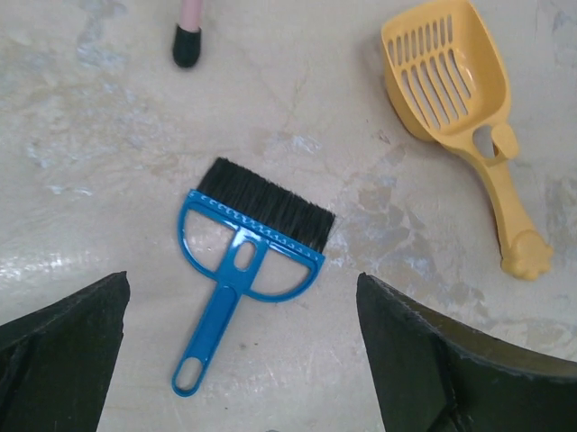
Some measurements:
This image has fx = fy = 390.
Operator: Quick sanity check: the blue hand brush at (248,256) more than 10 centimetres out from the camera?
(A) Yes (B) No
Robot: A
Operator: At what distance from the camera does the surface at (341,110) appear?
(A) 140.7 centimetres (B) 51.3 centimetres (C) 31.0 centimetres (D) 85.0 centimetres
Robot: C
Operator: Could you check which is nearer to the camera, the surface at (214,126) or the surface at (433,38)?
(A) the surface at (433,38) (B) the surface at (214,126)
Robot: B
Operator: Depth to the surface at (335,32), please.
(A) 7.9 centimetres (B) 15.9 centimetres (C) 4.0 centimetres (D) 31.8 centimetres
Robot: D
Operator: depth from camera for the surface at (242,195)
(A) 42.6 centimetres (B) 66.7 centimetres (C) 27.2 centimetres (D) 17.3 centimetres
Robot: C
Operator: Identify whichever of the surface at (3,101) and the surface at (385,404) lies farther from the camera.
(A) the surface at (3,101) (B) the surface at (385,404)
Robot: A
